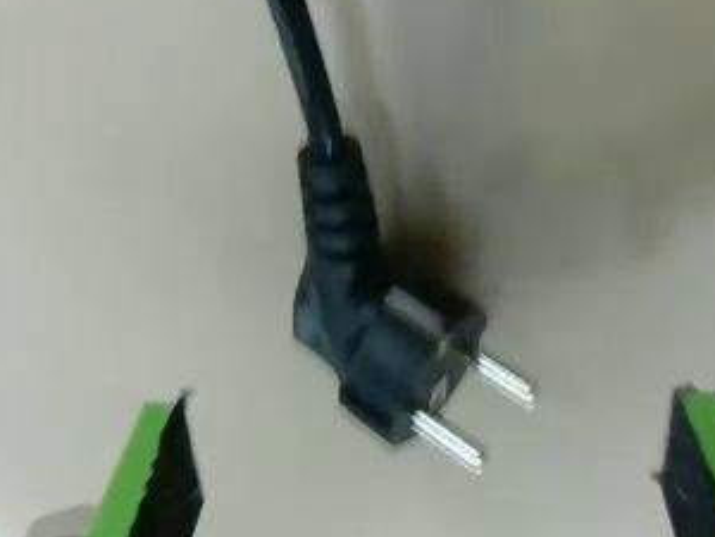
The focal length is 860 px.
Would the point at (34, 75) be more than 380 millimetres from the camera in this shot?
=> no
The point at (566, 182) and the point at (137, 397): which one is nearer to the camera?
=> the point at (566, 182)
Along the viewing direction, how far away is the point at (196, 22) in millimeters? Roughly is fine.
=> 178 millimetres
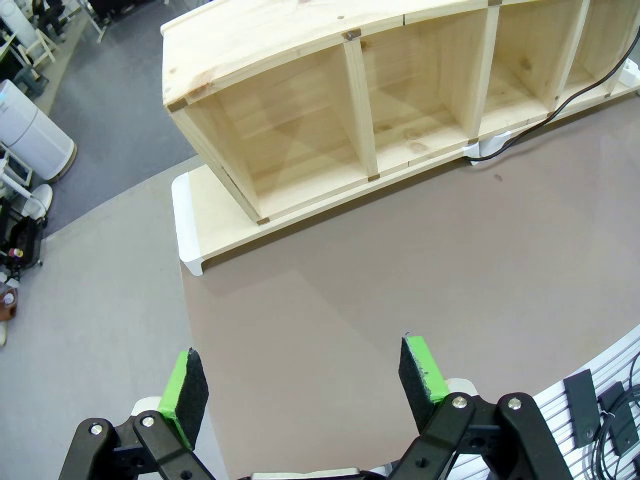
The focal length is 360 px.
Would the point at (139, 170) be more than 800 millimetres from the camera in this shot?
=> yes
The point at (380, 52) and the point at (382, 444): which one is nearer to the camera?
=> the point at (382, 444)
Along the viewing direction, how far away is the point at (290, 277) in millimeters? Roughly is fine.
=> 601 millimetres
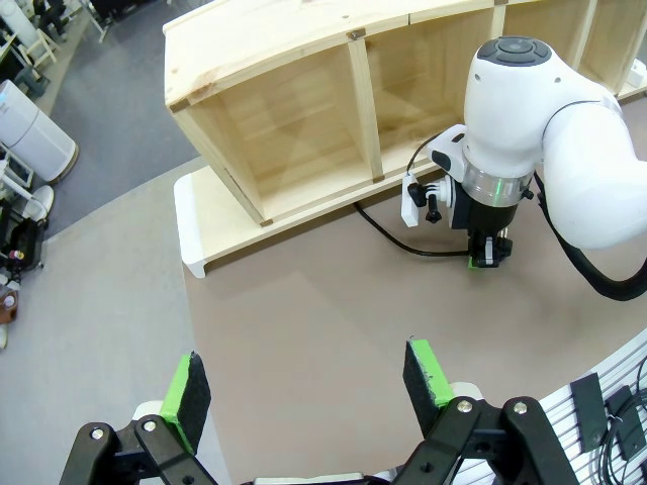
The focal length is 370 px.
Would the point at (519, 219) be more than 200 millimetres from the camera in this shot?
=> yes
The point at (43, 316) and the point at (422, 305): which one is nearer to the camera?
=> the point at (422, 305)
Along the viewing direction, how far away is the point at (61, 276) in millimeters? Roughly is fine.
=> 1753 millimetres
